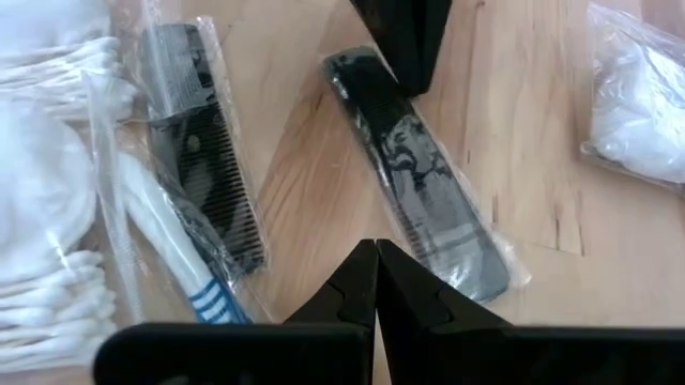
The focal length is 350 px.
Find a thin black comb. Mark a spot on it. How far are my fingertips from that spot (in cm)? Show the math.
Where the fingertips would meet: at (376, 253), depth: about 10.9 cm
Thin black comb: at (453, 245), depth: about 13.2 cm
Forward = object depth - fingertip depth = 13.2 - 10.9 = 2.3 cm
Right of the fingertips: about 3.2 cm
Down from the fingertips: about 0.1 cm
Straight-line distance = sqrt(forward^2 + right^2 + down^2) = sqrt(2.3^2 + 3.2^2 + 0.1^2) = 3.9 cm
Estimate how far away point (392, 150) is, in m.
0.148
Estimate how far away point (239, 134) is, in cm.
14.5
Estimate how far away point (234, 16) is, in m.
0.174
